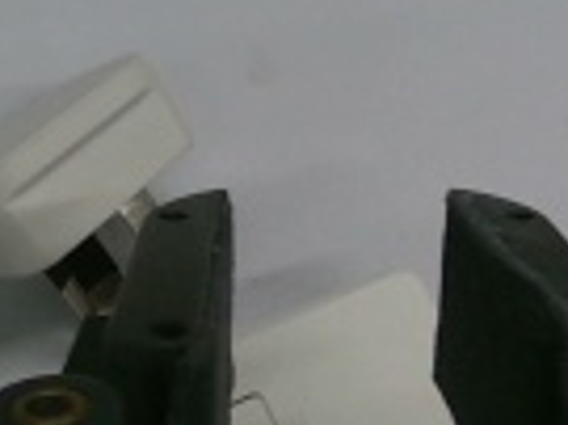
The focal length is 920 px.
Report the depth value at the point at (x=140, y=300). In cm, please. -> 8.6 centimetres
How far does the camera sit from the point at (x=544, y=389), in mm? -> 83 millimetres
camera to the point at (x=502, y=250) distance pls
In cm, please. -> 9.5 centimetres
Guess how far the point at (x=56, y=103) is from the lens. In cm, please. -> 13.7 centimetres
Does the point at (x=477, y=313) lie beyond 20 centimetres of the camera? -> no
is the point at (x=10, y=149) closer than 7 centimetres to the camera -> no
